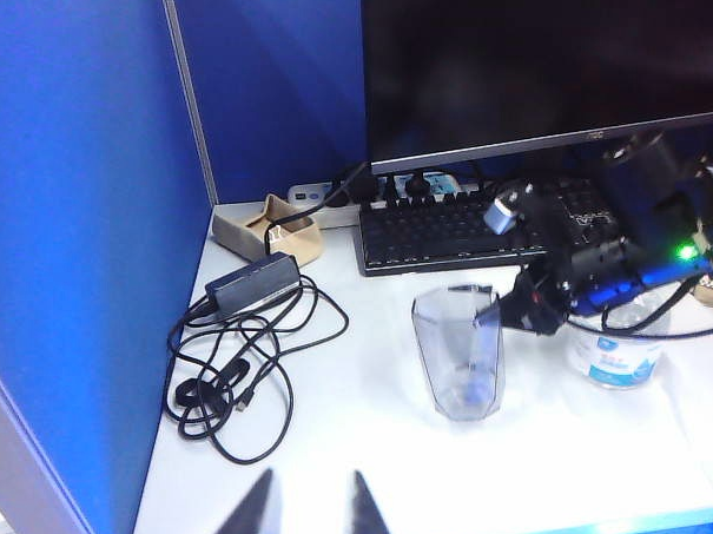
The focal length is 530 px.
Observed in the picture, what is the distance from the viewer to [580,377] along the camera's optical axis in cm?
55.4

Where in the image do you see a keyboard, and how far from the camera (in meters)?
[473, 228], 0.730 meters

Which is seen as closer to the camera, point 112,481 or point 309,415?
point 112,481

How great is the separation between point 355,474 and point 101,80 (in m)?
0.407

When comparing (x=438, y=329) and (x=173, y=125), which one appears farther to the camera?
(x=173, y=125)

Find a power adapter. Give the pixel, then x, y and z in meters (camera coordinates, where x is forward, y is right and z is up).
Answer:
[252,283], at (0.650, -0.126, -0.020)

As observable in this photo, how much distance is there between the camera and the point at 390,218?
763 mm

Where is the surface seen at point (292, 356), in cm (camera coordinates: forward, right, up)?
(60.2, -7.1, -10.1)

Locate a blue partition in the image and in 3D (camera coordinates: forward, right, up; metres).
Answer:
(84, 216), at (0.406, -0.204, 0.038)

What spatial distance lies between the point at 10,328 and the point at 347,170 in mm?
570

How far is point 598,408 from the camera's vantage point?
0.520m

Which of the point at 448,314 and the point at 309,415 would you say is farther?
the point at 309,415

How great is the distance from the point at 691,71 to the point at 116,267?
73.5 cm

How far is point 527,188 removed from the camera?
493 millimetres

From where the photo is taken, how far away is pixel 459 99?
0.640m

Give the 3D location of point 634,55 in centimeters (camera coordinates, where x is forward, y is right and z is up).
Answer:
(66.6, 34.8, 26.4)

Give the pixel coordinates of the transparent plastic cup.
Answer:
[456,351]

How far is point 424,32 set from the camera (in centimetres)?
58.7

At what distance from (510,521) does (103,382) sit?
13.40 inches

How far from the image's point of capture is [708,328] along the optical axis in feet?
1.971

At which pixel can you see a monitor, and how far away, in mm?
[543, 64], 641 mm

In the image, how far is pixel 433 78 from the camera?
618mm
